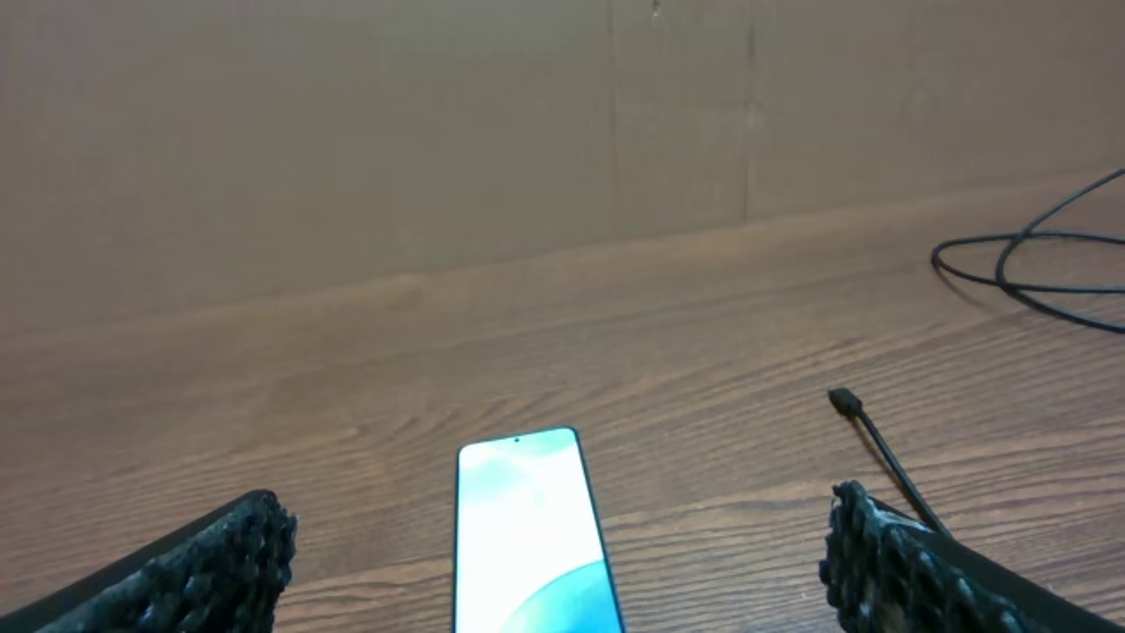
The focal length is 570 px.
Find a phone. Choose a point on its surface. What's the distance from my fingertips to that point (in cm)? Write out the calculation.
Where the fingertips would meet: pixel (558, 519), depth ≈ 9.5 cm
Phone: pixel (533, 577), depth ≈ 27.0 cm
Ahead = object depth − fingertip depth = 27.0 − 9.5 = 17.5 cm
Right of the fingertips ≈ -1.4 cm
Down from the fingertips ≈ 9.0 cm
Total distance = √(ahead² + right² + down²) = √(17.5² + (-1.4)² + 9.0²) = 19.7 cm
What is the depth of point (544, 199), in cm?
60.9
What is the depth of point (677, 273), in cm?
55.1
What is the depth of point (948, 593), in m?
0.069
